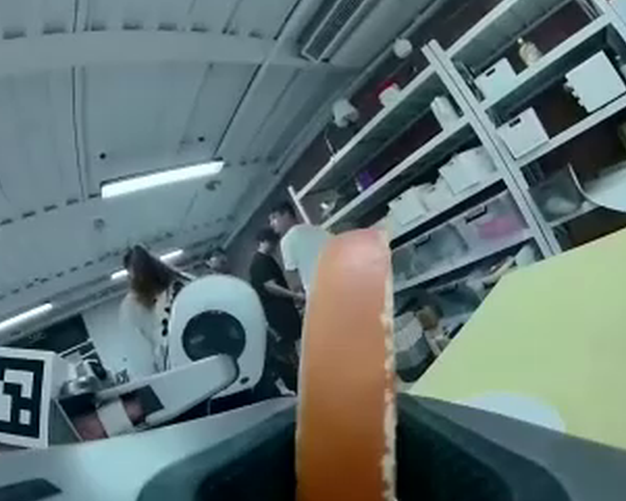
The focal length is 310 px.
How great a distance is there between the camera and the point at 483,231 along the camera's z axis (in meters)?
1.902

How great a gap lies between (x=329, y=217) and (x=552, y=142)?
2145mm

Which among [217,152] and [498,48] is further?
[217,152]

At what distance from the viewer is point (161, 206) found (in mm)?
4157

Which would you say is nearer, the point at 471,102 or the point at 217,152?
the point at 471,102

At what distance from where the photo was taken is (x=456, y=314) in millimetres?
2365

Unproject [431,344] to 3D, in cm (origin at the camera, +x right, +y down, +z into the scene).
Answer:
(91.9, 74.7, 229.9)

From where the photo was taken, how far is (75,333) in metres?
5.213

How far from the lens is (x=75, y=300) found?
4.779 metres

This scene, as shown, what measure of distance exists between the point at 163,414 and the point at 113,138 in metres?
3.072

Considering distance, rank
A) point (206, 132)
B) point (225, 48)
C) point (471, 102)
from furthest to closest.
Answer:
point (206, 132) → point (225, 48) → point (471, 102)

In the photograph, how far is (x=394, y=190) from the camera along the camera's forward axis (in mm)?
2970

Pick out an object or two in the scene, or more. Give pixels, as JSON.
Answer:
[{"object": "crust", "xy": [346, 412]}]

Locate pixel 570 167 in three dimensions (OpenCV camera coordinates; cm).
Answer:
(150.6, -49.3, 144.3)

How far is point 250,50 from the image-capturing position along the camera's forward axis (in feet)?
7.234

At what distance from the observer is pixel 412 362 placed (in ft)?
6.860

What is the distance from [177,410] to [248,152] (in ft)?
13.604

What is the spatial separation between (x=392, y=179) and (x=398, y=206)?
0.268m
